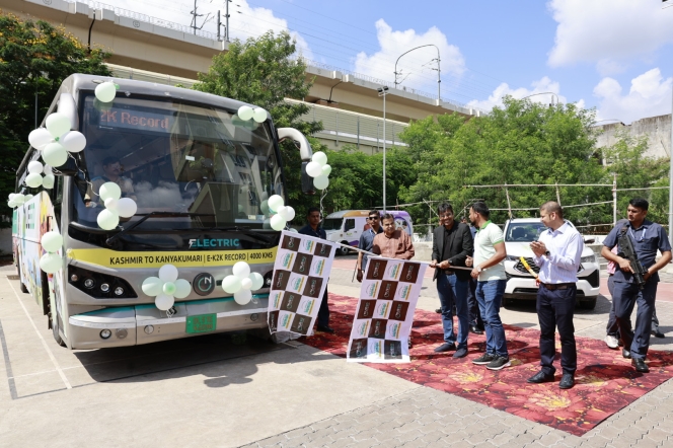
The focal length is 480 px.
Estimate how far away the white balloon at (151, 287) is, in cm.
489.8
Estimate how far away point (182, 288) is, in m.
5.082
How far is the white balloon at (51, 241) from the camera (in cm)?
485.2
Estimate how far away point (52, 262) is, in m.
4.871
